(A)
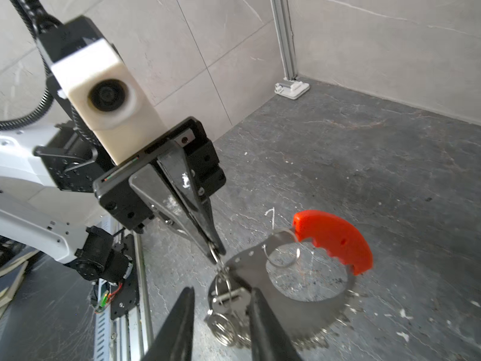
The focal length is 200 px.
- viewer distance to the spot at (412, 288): 0.301 m
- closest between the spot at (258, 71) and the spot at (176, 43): the spot at (176, 43)
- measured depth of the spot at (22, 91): 0.457 m
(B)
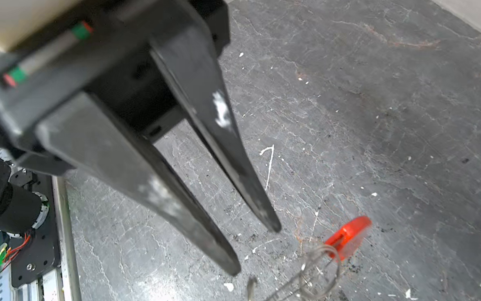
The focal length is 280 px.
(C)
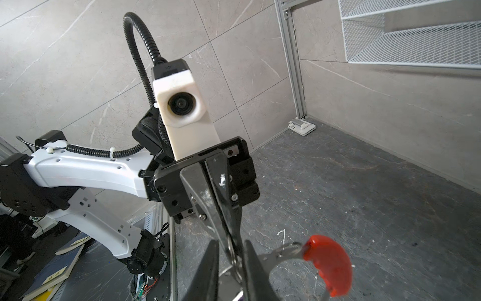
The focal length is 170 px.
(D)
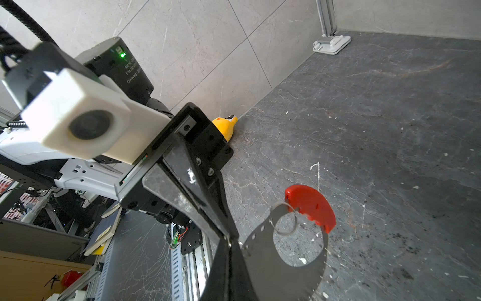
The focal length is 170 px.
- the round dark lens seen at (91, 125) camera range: 0.092 m
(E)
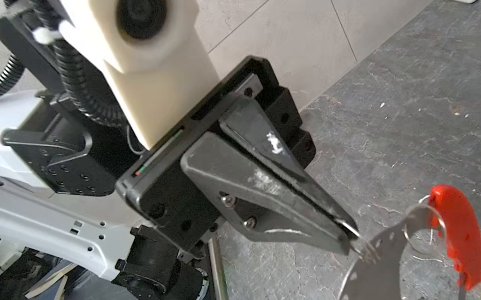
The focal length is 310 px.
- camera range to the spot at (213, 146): 0.147 m
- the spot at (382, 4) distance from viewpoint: 0.677 m
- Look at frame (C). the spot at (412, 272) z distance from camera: 0.309 m
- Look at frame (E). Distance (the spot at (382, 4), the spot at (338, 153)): 0.370 m
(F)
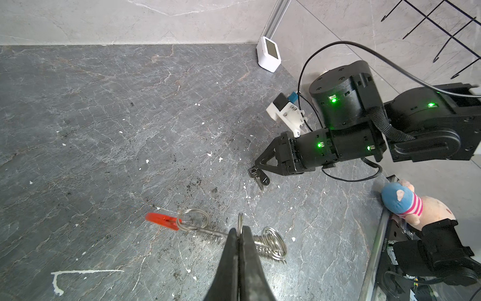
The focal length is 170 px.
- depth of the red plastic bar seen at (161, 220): 0.254 m
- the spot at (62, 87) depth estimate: 0.294 m
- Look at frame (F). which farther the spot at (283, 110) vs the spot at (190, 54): the spot at (190, 54)
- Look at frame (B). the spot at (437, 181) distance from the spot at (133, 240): 0.419 m
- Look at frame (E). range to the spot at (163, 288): 0.462 m
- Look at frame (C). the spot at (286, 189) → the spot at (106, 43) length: 0.705 m
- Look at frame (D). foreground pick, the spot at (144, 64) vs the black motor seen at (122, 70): the black motor seen at (122, 70)
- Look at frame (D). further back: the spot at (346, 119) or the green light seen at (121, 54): the spot at (346, 119)
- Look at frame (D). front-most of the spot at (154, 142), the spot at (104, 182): the spot at (154, 142)
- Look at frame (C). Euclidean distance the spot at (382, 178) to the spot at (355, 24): 0.357 m
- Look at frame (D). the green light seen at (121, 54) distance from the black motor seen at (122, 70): 0.013 m
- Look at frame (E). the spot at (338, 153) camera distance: 0.515 m
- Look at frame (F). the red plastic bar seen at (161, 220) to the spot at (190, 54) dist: 0.421 m
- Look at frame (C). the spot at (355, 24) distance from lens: 0.342 m
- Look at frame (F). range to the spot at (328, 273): 0.319 m
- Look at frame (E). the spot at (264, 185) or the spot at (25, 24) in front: the spot at (264, 185)
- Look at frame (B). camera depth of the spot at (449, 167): 0.345 m
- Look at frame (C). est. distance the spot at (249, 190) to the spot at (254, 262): 0.124 m
